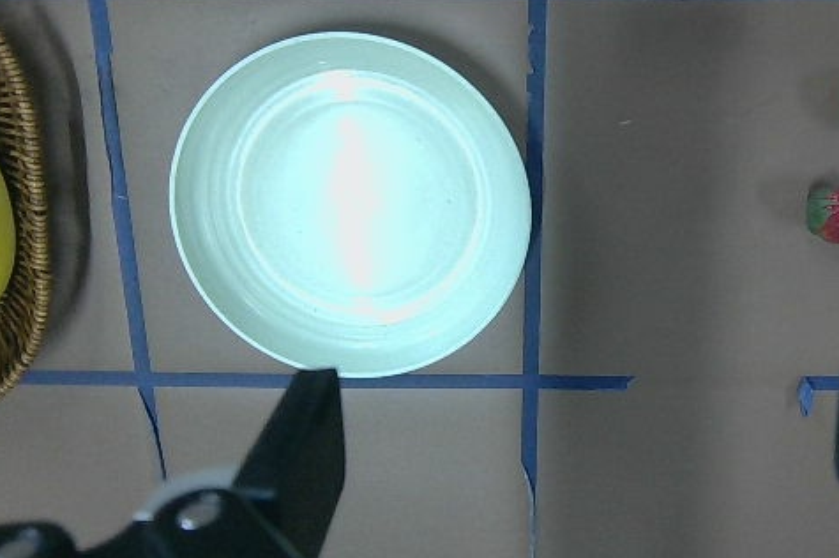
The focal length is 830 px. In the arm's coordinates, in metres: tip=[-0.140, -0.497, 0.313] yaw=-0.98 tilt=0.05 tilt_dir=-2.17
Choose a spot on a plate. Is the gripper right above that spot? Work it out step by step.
Plate: pixel (350, 189)
Spot straight below the gripper: (550, 116)
Error right in the picture ≈ -0.113 m
Error up in the picture ≈ -0.040 m
Picture right, in the arm's axes = (cos(yaw), sin(yaw)) = (cos(-0.98), sin(-0.98)) = (0.557, -0.830)
Picture up, in the arm's axes = (-sin(yaw), cos(yaw)) = (0.830, 0.557)
Move = error right × picture right + error up × picture up = -0.113 × (0.557, -0.830) + (-0.040) × (0.830, 0.557) = (-0.096, 0.072) m
Goal = tip + move = (-0.140, -0.497) + (-0.096, 0.072) = (-0.236, -0.425) m
Length of the move = √((-0.096)² + 0.072²) = 0.120 m
Lined up (within 0.02 m)? 0.120 ≥ 0.02, so no
